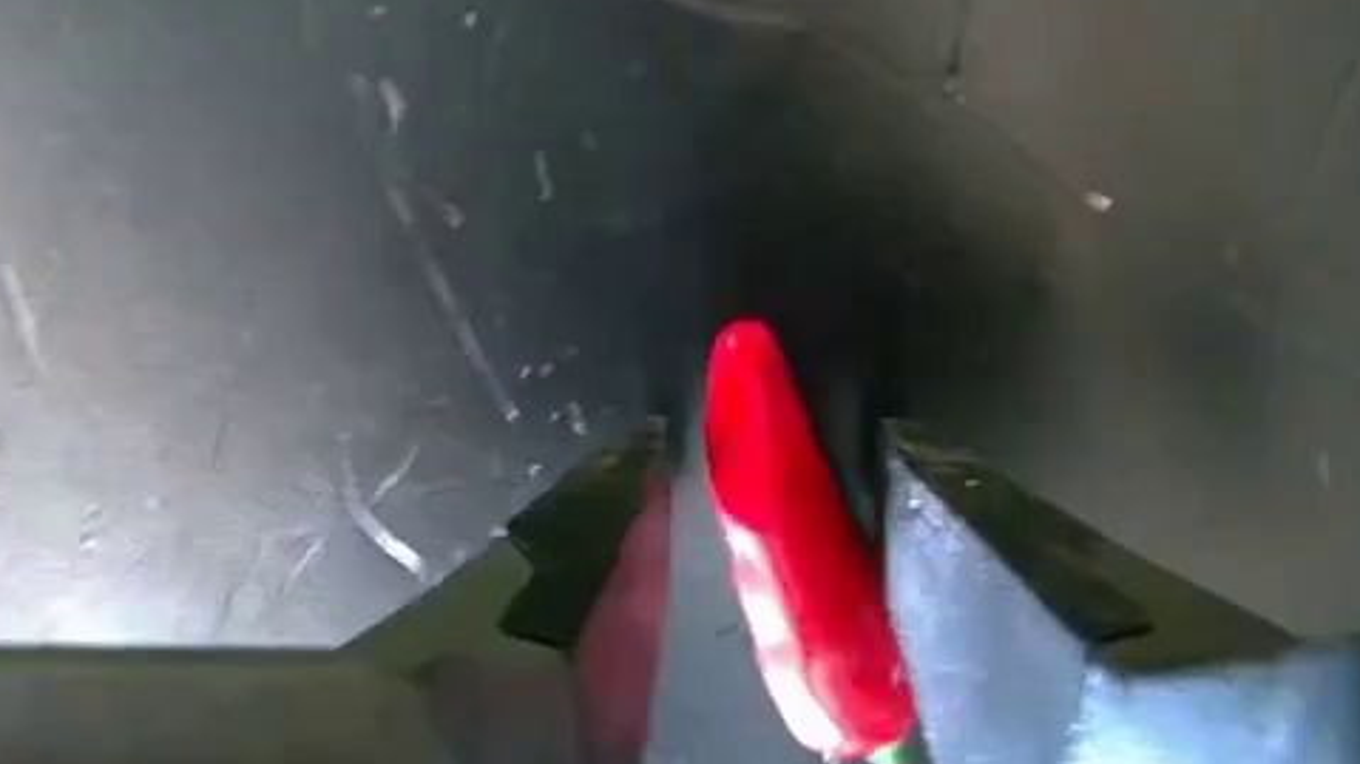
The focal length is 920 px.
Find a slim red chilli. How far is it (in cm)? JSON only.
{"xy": [790, 546], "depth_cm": 9.6}
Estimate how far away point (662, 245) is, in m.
0.099
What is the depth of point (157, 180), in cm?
10.2
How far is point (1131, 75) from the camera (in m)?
0.090
